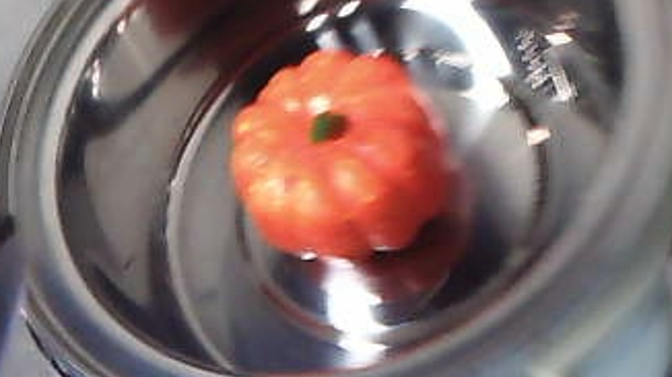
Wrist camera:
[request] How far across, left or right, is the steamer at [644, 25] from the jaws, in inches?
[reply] Just about 3.5 inches right.
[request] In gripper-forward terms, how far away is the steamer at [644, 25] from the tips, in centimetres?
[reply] Close to 14.6 centimetres.
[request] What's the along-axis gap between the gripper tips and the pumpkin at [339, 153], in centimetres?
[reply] Roughly 17.2 centimetres.
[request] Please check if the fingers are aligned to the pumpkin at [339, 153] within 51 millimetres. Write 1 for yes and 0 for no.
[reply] 0
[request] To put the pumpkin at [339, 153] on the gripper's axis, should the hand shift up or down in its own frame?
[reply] Shift down.
